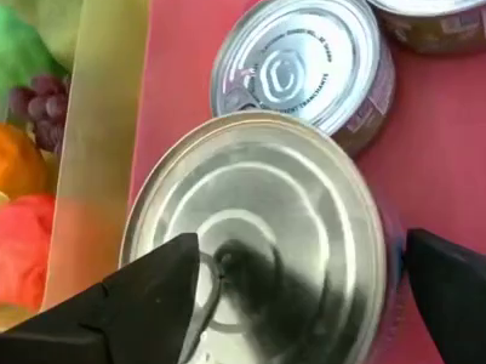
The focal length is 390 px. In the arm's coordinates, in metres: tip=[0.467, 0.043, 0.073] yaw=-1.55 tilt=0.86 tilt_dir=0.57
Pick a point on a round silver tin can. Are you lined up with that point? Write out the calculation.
Round silver tin can: at (261, 232)
Spot straight below the gripper: (300, 243)
Gap right in the image ≈ -0.010 m
Gap up in the image ≈ 0.003 m
Image right, in the arm's axes = (cos(yaw), sin(yaw)) = (cos(-1.55), sin(-1.55)) = (0.021, -1.000)
Image up, in the arm's axes = (-sin(yaw), cos(yaw)) = (1.000, 0.021)
Move = gap right × image right + gap up × image up = -0.010 × (0.021, -1.000) + 0.003 × (1.000, 0.021) = (0.003, 0.010) m
Target = tip + move = (0.467, 0.043) + (0.003, 0.010) = (0.470, 0.053) m
Length of the move = √(0.003² + 0.010²) = 0.010 m
Lined up (within 0.02 m)? 0.010 < 0.02, so yes
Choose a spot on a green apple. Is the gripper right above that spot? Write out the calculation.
Green apple: at (0, 51)
Spot straight below the gripper: (300, 243)
Gap right in the image ≈ -0.233 m
Gap up in the image ≈ 0.161 m
Image right, in the arm's axes = (cos(yaw), sin(yaw)) = (cos(-1.55), sin(-1.55)) = (0.021, -1.000)
Image up, in the arm's axes = (-sin(yaw), cos(yaw)) = (1.000, 0.021)
Move = gap right × image right + gap up × image up = -0.233 × (0.021, -1.000) + 0.161 × (1.000, 0.021) = (0.156, 0.236) m
Target = tip + move = (0.467, 0.043) + (0.156, 0.236) = (0.623, 0.279) m
Length of the move = √(0.156² + 0.236²) = 0.283 m
Lined up (within 0.02 m)? 0.283 ≥ 0.02, so no
